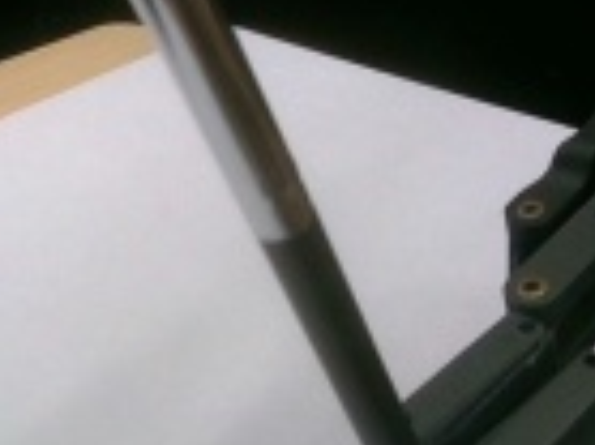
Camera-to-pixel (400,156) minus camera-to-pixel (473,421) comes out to thirty-five centimetres.
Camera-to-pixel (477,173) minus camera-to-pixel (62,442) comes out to eighteen centimetres.
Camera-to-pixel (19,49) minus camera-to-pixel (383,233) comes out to one hundred two centimetres.
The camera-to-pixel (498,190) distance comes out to forty-seven centimetres.
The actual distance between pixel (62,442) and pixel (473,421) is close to nineteen centimetres.
